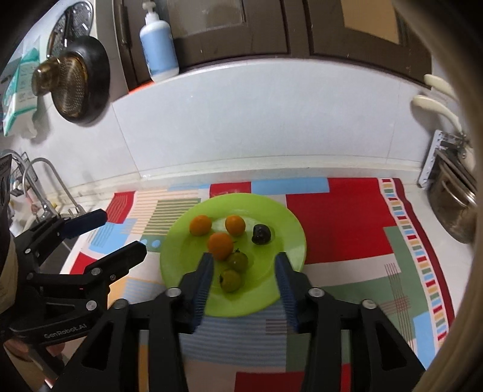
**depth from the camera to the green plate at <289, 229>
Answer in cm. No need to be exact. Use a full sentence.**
The green plate at <289, 229> appears at a camera distance of 27 centimeters.

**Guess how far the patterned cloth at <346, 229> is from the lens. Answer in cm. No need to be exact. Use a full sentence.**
The patterned cloth at <346, 229> is at a depth of 27 centimeters.

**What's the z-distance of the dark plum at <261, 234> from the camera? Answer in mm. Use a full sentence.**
The dark plum at <261, 234> appears at a camera distance of 260 millimeters.

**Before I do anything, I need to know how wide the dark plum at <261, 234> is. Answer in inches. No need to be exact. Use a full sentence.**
Side to side, the width of the dark plum at <261, 234> is about 1 inch.

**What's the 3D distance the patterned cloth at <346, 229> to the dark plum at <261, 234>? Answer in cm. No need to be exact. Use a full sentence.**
The real-world distance between the patterned cloth at <346, 229> and the dark plum at <261, 234> is approximately 15 centimeters.

